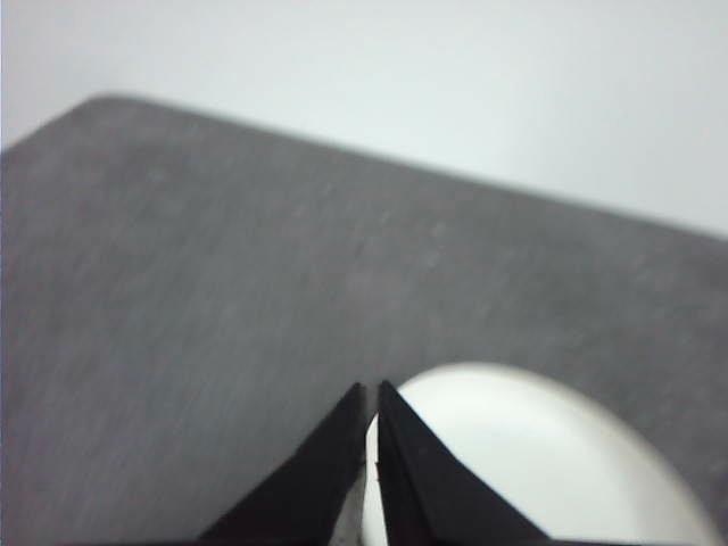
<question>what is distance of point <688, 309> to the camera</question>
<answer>approx. 58.6 cm</answer>
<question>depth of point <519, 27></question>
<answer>approx. 65.7 cm</answer>
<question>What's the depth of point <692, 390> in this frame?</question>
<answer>approx. 44.9 cm</answer>
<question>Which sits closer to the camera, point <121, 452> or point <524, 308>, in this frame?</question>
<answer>point <121, 452></answer>
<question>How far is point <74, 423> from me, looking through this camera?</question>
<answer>approx. 27.4 cm</answer>
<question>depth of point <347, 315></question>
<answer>approx. 41.5 cm</answer>
